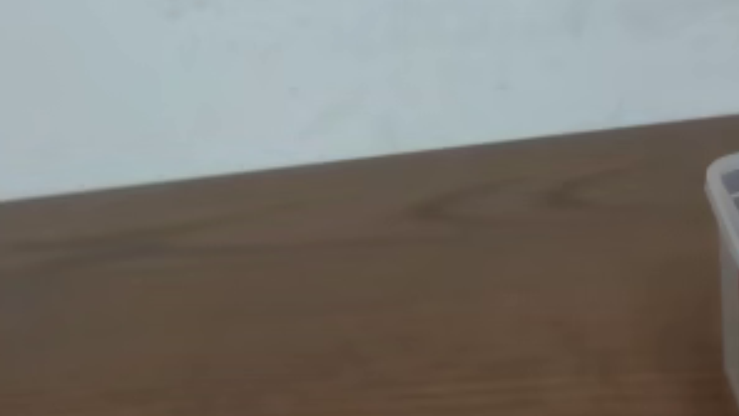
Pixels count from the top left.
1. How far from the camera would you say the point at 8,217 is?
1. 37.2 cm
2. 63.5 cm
2
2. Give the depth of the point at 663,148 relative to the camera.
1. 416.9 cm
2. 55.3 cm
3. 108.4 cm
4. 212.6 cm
2
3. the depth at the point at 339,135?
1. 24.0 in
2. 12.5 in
1
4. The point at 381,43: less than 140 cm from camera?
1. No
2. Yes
2
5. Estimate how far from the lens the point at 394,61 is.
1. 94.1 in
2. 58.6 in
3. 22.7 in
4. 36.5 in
3
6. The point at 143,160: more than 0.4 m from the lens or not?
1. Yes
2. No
1
